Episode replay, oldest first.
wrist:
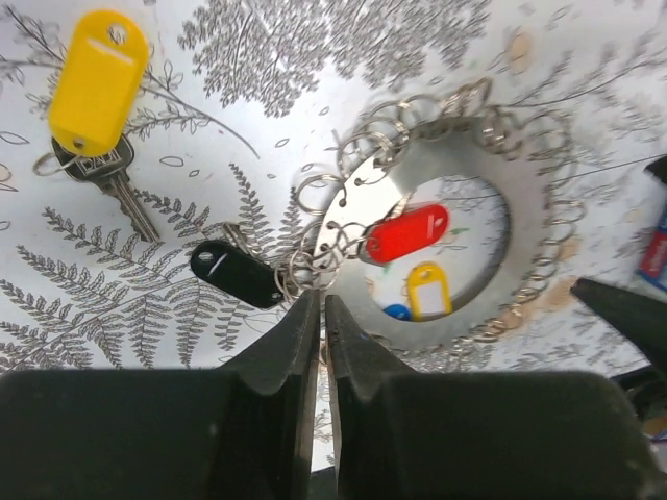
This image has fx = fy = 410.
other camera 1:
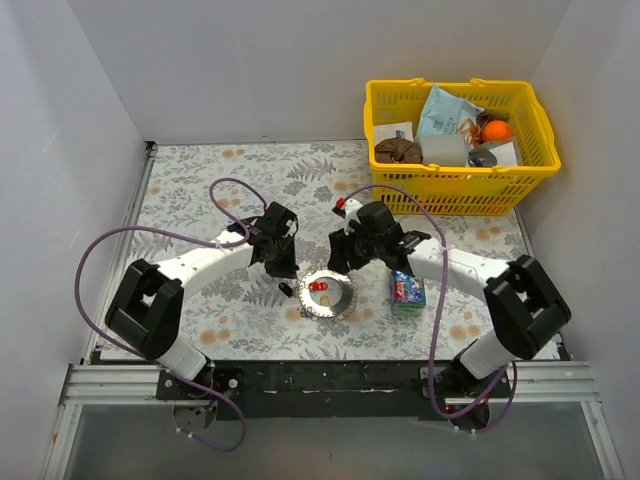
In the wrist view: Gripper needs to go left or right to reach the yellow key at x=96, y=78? left
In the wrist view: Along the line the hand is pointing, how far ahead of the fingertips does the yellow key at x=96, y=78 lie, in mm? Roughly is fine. 47
